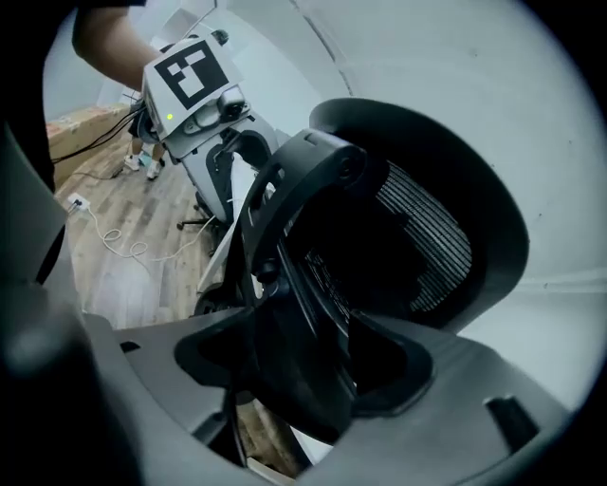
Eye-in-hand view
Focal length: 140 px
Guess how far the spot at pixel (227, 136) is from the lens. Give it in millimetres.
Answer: approx. 131 millimetres
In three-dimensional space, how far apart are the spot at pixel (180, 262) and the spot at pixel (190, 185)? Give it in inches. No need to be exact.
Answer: approx. 46 inches
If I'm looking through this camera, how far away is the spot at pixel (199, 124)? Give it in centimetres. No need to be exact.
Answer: approx. 10 centimetres
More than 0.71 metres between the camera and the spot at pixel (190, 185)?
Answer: yep
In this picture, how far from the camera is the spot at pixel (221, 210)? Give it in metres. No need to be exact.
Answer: approx. 0.14 metres
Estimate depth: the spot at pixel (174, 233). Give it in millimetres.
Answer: approx. 974 millimetres
